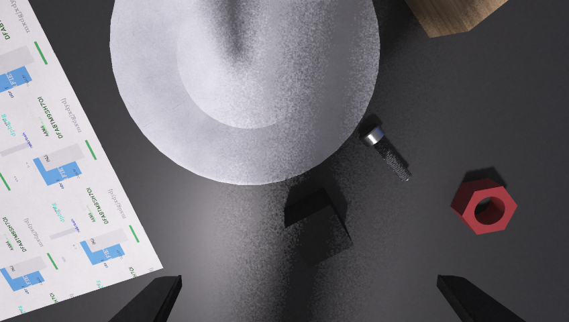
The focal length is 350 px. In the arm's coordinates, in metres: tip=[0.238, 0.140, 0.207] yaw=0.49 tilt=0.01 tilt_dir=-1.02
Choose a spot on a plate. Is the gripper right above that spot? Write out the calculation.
Plate: pixel (245, 80)
Spot straight below the gripper: (295, 173)
Gap right in the image ≈ -0.032 m
Gap up in the image ≈ 0.058 m
Image right, in the arm's axes = (cos(yaw), sin(yaw)) = (cos(0.49), sin(0.49)) = (0.882, 0.471)
Image up, in the arm's axes = (-sin(yaw), cos(yaw)) = (-0.471, 0.882)
Move = gap right × image right + gap up × image up = -0.032 × (0.882, 0.471) + 0.058 × (-0.471, 0.882) = (-0.056, 0.036) m
New position = tip + move = (0.238, 0.140) + (-0.056, 0.036) = (0.182, 0.176) m
Distance to move = √((-0.056)² + 0.036²) = 0.067 m
Lined up (within 0.02 m)? 0.067 ≥ 0.02, so no
